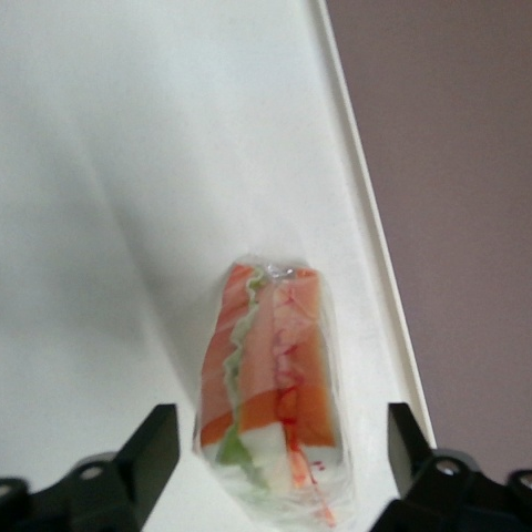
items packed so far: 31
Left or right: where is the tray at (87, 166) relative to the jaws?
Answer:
Left.
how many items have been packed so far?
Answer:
31 items have been packed so far.
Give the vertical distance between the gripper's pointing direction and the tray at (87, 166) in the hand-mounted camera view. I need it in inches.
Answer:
Up: 3.7 inches.
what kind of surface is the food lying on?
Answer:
a smooth white surface with a raised edge
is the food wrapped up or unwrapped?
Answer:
it's wrapped in clear plastic.
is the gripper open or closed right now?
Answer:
it's open
